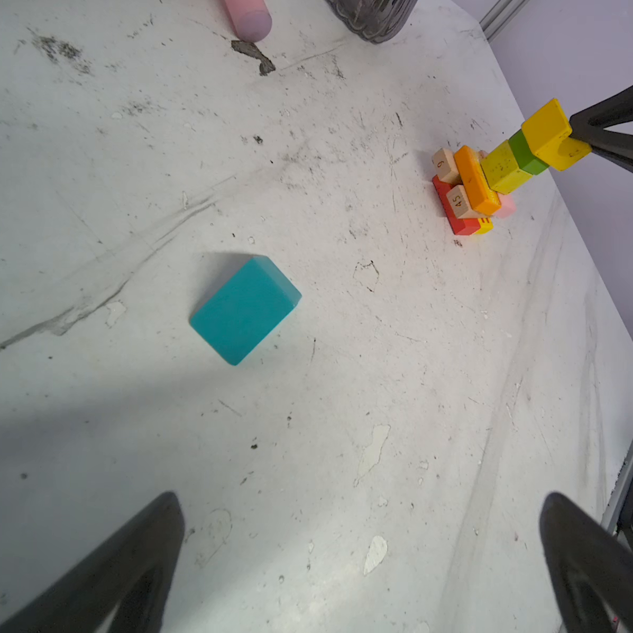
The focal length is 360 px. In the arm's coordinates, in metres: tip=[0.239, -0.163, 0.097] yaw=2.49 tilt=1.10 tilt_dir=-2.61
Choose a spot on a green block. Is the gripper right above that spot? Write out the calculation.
Green block: pixel (531, 164)
Where the gripper would land: (245, 521)
Error right in the picture ≈ 0.179 m
Error up in the picture ≈ 0.248 m
Picture right, in the arm's axes = (cos(yaw), sin(yaw)) = (cos(2.49), sin(2.49)) = (-0.795, 0.606)
Picture up, in the arm's axes = (-sin(yaw), cos(yaw)) = (-0.606, -0.795)
Move = error right × picture right + error up × picture up = 0.179 × (-0.795, 0.606) + 0.248 × (-0.606, -0.795) = (-0.293, -0.089) m
New position = tip + move = (0.239, -0.163) + (-0.293, -0.089) = (-0.054, -0.252) m
Distance to move = √((-0.293)² + (-0.089)²) = 0.306 m
Lined up (within 0.02 m)? 0.306 ≥ 0.02, so no
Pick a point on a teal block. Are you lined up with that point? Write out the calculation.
Teal block: pixel (256, 299)
Where the gripper would land: (245, 521)
Error right in the picture ≈ -0.018 m, ignoring height (the point only appears right of the landing spot because of the viewpoint)
Error up in the picture ≈ 0.084 m
Picture right, in the arm's axes = (cos(yaw), sin(yaw)) = (cos(2.49), sin(2.49)) = (-0.795, 0.606)
Picture up, in the arm's axes = (-sin(yaw), cos(yaw)) = (-0.606, -0.795)
Move = error right × picture right + error up × picture up = -0.018 × (-0.795, 0.606) + 0.084 × (-0.606, -0.795) = (-0.037, -0.078) m
New position = tip + move = (0.239, -0.163) + (-0.037, -0.078) = (0.202, -0.241) m
Distance to move = √((-0.037)² + (-0.078)²) = 0.086 m
Lined up (within 0.02 m)? 0.086 ≥ 0.02, so no
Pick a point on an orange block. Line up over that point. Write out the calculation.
Orange block: pixel (485, 202)
Where the gripper would land: (245, 521)
Error right in the picture ≈ 0.165 m
Error up in the picture ≈ 0.232 m
Picture right, in the arm's axes = (cos(yaw), sin(yaw)) = (cos(2.49), sin(2.49)) = (-0.795, 0.606)
Picture up, in the arm's axes = (-sin(yaw), cos(yaw)) = (-0.606, -0.795)
Move = error right × picture right + error up × picture up = 0.165 × (-0.795, 0.606) + 0.232 × (-0.606, -0.795) = (-0.272, -0.084) m
New position = tip + move = (0.239, -0.163) + (-0.272, -0.084) = (-0.033, -0.247) m
Distance to move = √((-0.272)² + (-0.084)²) = 0.285 m
Lined up before the move (within 0.02 m)? 0.285 ≥ 0.02, so no
